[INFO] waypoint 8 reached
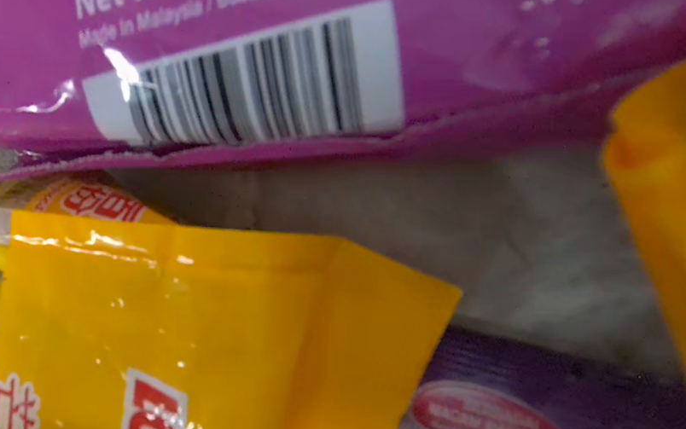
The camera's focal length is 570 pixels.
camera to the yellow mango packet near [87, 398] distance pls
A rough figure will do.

Close to 10 centimeters.

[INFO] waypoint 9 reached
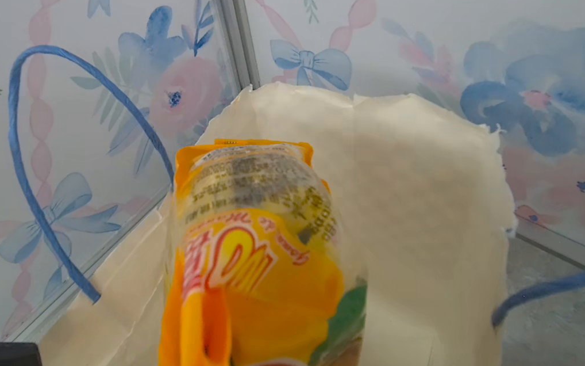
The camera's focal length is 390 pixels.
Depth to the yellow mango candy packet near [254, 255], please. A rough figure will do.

Its depth is about 9 centimeters.

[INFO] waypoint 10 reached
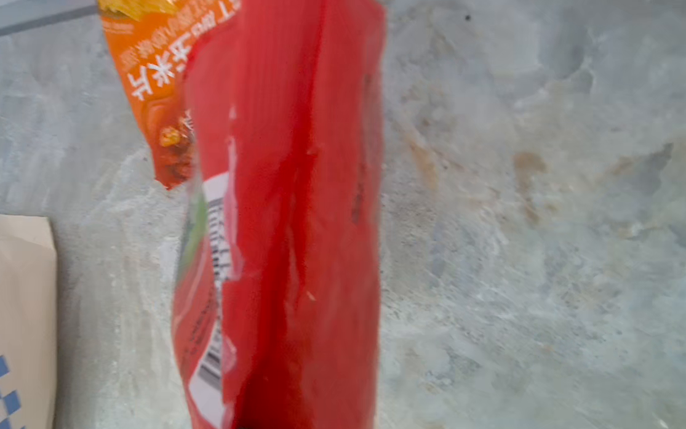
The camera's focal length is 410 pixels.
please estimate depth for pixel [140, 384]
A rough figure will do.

28 centimeters from the camera.

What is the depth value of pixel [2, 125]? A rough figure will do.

Roughly 34 centimeters from the viewpoint.

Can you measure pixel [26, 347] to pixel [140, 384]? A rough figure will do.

Approximately 9 centimeters.

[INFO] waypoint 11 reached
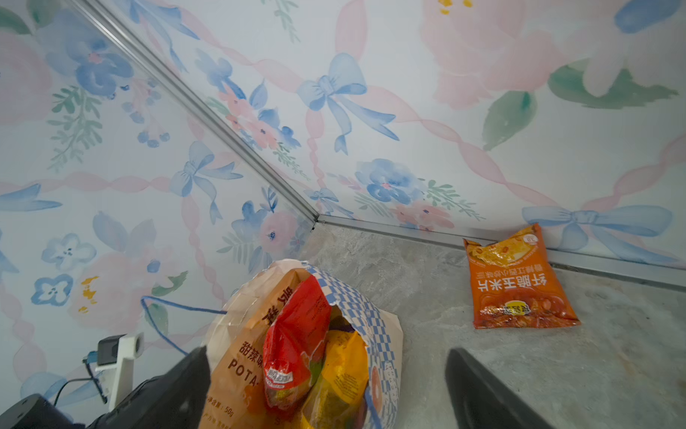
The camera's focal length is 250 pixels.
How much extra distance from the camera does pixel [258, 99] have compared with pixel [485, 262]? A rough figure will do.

It's 8 centimeters deeper.

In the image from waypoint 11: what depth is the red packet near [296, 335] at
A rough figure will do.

The red packet near [296, 335] sits about 34 centimeters away.

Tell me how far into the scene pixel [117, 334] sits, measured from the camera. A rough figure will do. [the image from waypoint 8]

10 centimeters, roughly.

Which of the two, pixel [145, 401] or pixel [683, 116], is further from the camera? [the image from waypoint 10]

Pixel [145, 401] is the farther one.

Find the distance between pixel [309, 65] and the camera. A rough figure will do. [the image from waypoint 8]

Roughly 9 centimeters from the viewpoint.

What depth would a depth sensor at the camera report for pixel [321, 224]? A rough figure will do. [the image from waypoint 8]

15 centimeters, roughly.

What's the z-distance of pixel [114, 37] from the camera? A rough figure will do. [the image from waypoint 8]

It's about 9 centimeters away.

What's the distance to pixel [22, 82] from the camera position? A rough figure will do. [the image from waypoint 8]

Approximately 9 centimeters.

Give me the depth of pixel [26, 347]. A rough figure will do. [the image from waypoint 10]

It's about 25 centimeters away.

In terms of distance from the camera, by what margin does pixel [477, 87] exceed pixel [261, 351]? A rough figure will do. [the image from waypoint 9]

Pixel [477, 87] sits 37 centimeters further back.

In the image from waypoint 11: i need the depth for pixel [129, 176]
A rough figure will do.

It's about 55 centimeters away.

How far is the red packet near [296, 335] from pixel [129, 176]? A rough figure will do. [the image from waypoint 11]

It's about 53 centimeters.

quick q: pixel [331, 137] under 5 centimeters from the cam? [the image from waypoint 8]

no

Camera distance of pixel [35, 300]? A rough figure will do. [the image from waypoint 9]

51 centimeters, roughly.

